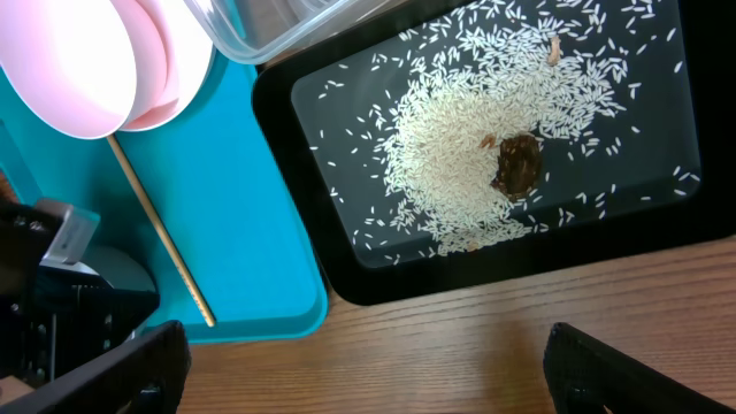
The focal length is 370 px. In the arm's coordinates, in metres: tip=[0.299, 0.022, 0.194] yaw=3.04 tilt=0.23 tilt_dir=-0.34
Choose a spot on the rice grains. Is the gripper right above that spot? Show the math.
Rice grains: pixel (443, 173)
Where the gripper would land: (425, 156)
Error right in the image: about 0.014 m
Error up in the image: about -0.011 m
Image right, in the arm's axes = (cos(yaw), sin(yaw)) = (cos(3.04), sin(3.04)) = (-0.995, 0.101)
Image up, in the arm's axes = (-sin(yaw), cos(yaw)) = (-0.101, -0.995)
Move = error right * image right + error up * image up = 0.014 * (-0.995, 0.101) + (-0.011) * (-0.101, -0.995) = (-0.013, 0.012) m
Target = tip + move = (0.299, 0.022) + (-0.013, 0.012) = (0.286, 0.034) m
Length of the move = sqrt((-0.013)^2 + 0.012^2) = 0.018 m
Lined up (within 0.02 m)? 0.018 < 0.02, so yes
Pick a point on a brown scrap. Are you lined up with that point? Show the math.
Brown scrap: pixel (519, 165)
Where the gripper would land: (425, 156)
Error right in the image: about 0.062 m
Error up in the image: about 0.003 m
Image right, in the arm's axes = (cos(yaw), sin(yaw)) = (cos(3.04), sin(3.04)) = (-0.995, 0.101)
Image up, in the arm's axes = (-sin(yaw), cos(yaw)) = (-0.101, -0.995)
Move = error right * image right + error up * image up = 0.062 * (-0.995, 0.101) + 0.003 * (-0.101, -0.995) = (-0.062, 0.003) m
Target = tip + move = (0.299, 0.022) + (-0.062, 0.003) = (0.237, 0.025) m
Length of the move = sqrt((-0.062)^2 + 0.003^2) = 0.062 m
Lined up (within 0.02 m)? 0.062 >= 0.02, so no
